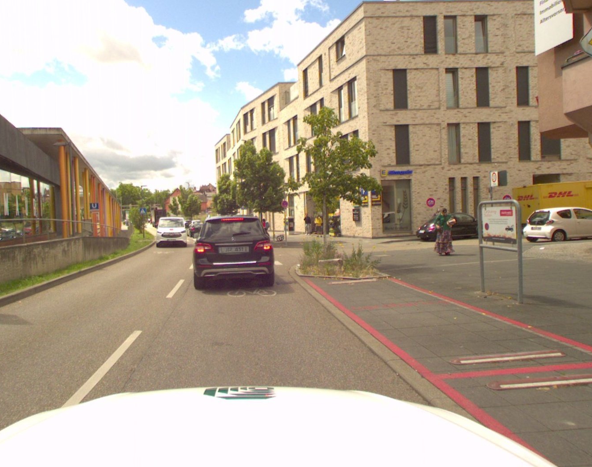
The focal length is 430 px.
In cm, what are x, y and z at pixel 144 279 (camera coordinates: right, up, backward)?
(-428, -126, -1151)

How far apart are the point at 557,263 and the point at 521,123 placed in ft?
68.4

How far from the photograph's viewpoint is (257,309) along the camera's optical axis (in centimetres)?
754

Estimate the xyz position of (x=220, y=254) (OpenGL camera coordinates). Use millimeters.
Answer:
(-1705, -446, -9299)

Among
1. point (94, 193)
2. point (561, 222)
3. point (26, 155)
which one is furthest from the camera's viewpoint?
point (94, 193)

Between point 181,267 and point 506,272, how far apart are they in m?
9.69

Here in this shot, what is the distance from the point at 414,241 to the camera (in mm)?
25344

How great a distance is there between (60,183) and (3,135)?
32.7 ft

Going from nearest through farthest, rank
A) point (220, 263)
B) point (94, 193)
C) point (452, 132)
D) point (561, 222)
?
point (220, 263) → point (561, 222) → point (452, 132) → point (94, 193)

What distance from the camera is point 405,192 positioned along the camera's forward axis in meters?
28.2

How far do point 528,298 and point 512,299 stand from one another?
24 cm

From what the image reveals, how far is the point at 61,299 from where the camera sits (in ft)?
27.3

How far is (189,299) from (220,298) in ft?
2.02

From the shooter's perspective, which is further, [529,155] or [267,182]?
[529,155]

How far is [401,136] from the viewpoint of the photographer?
2779cm

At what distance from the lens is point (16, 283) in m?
9.60

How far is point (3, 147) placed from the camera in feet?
43.6

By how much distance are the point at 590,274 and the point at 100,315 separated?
937 cm

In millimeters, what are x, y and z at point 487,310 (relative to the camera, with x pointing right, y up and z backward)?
(2749, -1114, -6910)

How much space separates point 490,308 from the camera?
7015 millimetres

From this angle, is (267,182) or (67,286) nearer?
(67,286)

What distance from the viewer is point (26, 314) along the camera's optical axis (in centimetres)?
688

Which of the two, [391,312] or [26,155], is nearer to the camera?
[391,312]
